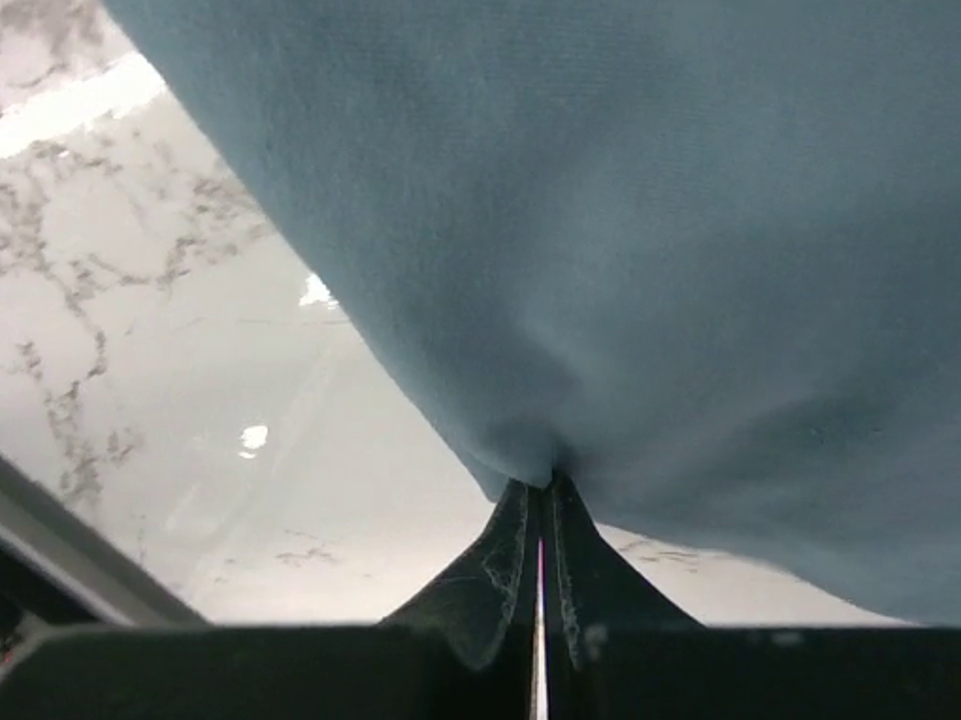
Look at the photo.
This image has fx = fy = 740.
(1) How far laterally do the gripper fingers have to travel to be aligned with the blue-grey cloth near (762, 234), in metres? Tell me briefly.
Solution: Around 0.031 m to the right.
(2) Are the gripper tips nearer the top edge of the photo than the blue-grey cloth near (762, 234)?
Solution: No.
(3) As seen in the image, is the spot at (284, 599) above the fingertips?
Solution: No.
